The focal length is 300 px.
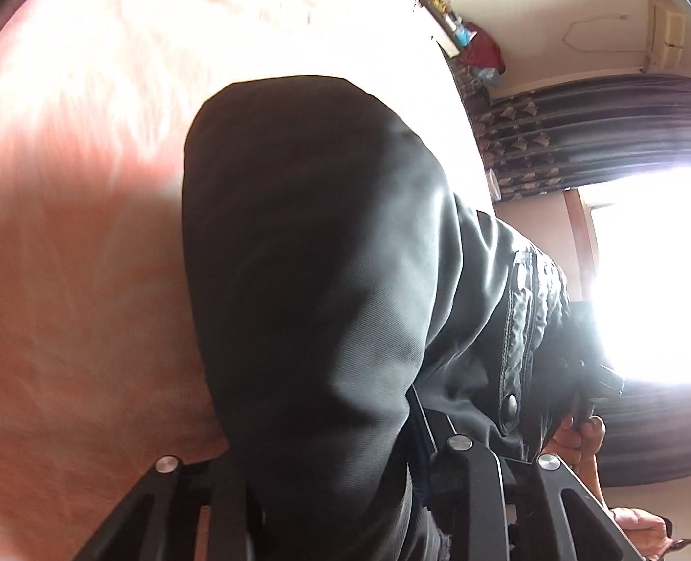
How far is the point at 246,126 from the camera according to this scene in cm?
7.6

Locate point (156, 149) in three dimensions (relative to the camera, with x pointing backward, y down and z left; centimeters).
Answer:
(-11.5, -6.6, 9.1)

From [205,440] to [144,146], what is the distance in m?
0.14

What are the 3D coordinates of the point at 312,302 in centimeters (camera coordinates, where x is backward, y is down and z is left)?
(-6.7, 0.5, 0.7)

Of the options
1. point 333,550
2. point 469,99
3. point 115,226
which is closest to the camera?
point 333,550

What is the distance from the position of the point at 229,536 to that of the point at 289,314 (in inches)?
2.14

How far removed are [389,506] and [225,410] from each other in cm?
5.4

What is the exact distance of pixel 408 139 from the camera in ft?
0.27

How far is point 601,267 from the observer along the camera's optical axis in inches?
67.42

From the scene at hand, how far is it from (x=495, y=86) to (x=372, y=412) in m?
2.91

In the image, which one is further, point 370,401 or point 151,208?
point 151,208

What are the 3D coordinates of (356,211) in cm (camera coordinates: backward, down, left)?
(-7.0, -1.6, -0.2)

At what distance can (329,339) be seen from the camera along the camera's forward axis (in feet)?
0.22

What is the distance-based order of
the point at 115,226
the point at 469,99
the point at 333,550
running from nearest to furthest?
the point at 333,550, the point at 115,226, the point at 469,99

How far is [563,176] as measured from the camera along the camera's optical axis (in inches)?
69.51

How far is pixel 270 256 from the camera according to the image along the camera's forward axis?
0.07 m

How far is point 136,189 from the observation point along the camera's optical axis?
10.7cm

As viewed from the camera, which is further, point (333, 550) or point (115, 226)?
point (115, 226)

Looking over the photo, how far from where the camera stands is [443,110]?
50.8 cm

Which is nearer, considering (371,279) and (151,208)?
(371,279)

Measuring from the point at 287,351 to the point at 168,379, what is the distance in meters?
0.08

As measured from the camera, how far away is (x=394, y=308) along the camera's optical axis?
2.96 inches

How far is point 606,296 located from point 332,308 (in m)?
2.59
